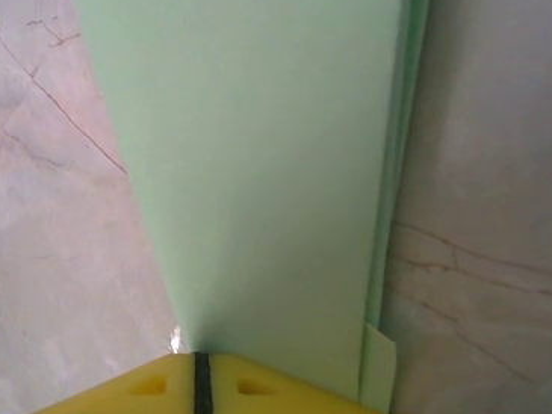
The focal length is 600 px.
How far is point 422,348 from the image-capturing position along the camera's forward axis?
0.07 metres

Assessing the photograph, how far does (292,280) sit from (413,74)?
0.03m

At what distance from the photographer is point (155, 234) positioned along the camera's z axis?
0.09m

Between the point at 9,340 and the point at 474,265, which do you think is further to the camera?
the point at 9,340

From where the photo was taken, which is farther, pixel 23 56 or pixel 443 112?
pixel 23 56

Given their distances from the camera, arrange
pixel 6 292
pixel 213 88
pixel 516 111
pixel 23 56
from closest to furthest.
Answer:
pixel 516 111, pixel 213 88, pixel 23 56, pixel 6 292

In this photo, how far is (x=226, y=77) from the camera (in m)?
0.07

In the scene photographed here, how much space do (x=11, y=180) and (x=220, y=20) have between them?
0.261 feet

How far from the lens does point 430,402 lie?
70 millimetres

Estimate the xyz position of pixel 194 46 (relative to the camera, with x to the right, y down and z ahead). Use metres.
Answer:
(-0.010, -0.020, 0.073)

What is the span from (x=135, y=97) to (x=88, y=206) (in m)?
0.03

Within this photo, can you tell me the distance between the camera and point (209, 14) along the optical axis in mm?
70

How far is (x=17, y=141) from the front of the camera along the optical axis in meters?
0.12

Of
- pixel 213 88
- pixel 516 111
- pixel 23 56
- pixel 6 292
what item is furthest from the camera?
pixel 6 292

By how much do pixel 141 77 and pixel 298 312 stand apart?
0.04 m

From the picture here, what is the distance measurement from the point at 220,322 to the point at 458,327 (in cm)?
3.5

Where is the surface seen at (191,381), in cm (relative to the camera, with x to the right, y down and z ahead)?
(-1.1, 2.3, 8.0)

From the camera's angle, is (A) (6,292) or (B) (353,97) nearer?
(B) (353,97)

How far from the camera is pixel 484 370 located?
0.211 ft

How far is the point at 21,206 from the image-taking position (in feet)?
0.42

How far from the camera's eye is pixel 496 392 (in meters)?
0.06

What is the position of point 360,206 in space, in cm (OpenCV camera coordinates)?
(0.9, 0.0, 6.6)
